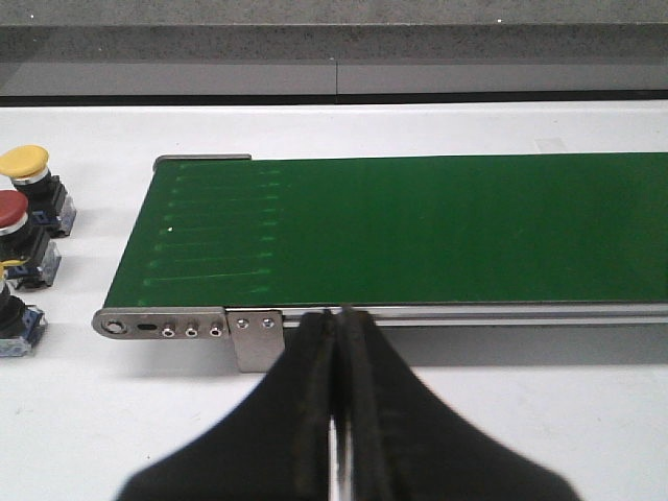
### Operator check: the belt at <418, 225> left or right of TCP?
right

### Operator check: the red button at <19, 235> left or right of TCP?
left

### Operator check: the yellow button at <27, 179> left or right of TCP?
left

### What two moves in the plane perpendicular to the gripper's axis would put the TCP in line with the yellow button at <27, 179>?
23.6 cm left, 3.4 cm down

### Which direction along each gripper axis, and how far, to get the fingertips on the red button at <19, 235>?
22.8 cm left, 6.6 cm down, 26.2 cm forward

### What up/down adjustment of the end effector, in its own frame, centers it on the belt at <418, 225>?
5.4 cm down

